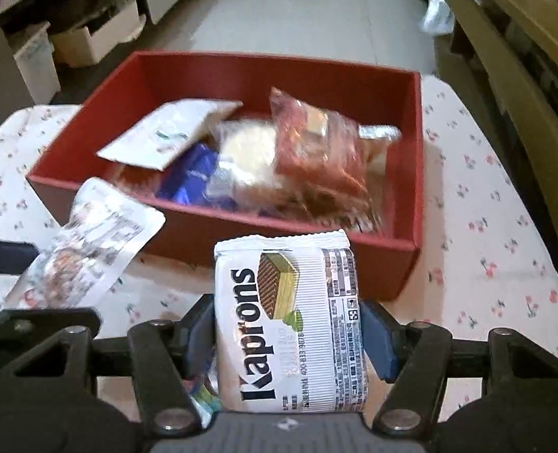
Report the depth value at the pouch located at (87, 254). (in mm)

172mm

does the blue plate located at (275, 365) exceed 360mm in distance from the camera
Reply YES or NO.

not in frame

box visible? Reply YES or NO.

YES

